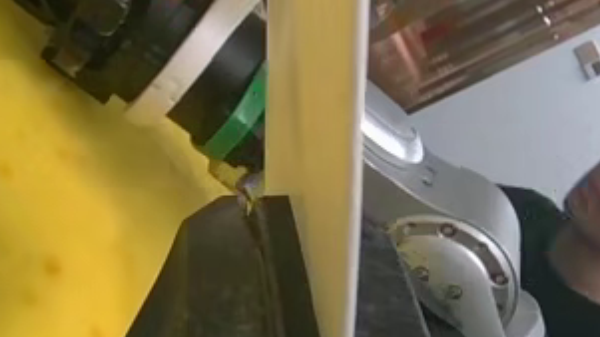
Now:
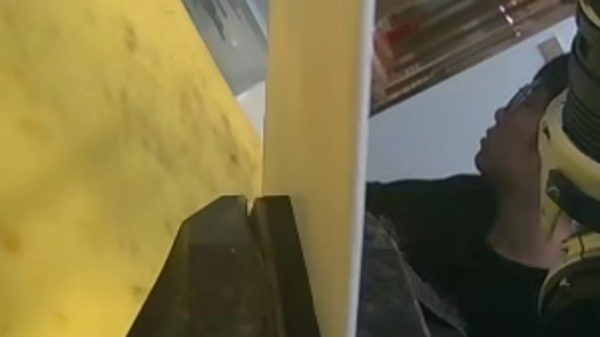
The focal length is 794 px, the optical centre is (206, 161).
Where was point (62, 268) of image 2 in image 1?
[95, 287]
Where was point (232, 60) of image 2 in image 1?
hidden
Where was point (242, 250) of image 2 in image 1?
on the gripper
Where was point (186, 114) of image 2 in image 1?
hidden
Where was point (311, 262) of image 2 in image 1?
on the gripper
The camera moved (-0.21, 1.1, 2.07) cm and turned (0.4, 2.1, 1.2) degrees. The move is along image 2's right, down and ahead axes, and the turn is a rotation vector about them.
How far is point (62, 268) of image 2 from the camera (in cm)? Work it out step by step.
Same point in image 1: (95, 287)
Lens distortion: small
Without the rotation = (95, 287) rotated by (-0.4, -2.1, -1.2) degrees = (68, 296)
Parallax in y = 296 - 268 = 28 px
Pixels from centre = 296 - 161 = 135 px
Depth = (focal length × move down - pixels from centre × move ahead) / parallax = (794 × 1.1 - 135 × 2.07) / 28 = (873.4 - 279.45) / 28 = 593.95 / 28 = 21.2 cm
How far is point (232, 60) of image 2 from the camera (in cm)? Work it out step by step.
Same point in image 1: hidden, so can't triangulate
Depth by eye ≈ 48.5 cm
